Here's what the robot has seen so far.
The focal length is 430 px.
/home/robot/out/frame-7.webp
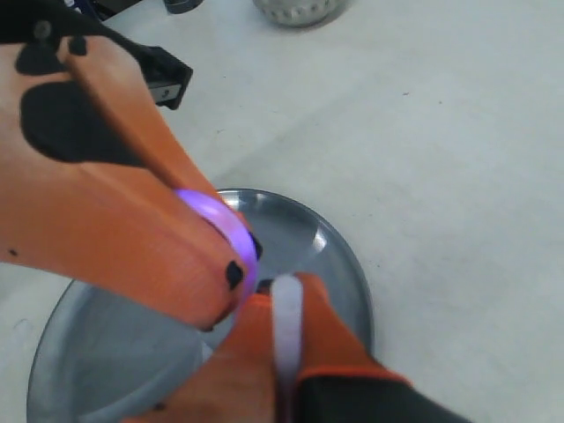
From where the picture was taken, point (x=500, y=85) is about 39.2 cm away.
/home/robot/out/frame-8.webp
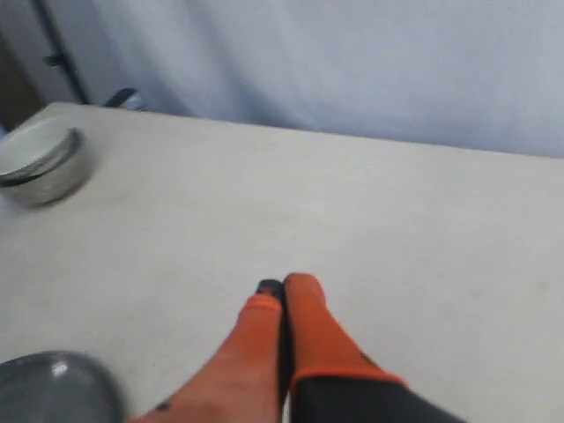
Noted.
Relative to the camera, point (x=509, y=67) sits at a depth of 42.0 cm.
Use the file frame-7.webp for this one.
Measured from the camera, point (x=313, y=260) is 32.4 cm away.
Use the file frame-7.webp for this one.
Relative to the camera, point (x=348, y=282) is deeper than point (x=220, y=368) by 22.9 cm.
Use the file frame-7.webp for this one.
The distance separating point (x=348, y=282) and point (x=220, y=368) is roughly 23.8 cm.
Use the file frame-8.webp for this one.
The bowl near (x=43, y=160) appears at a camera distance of 61.9 cm.
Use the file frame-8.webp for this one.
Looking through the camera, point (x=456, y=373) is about 34.1 cm away.
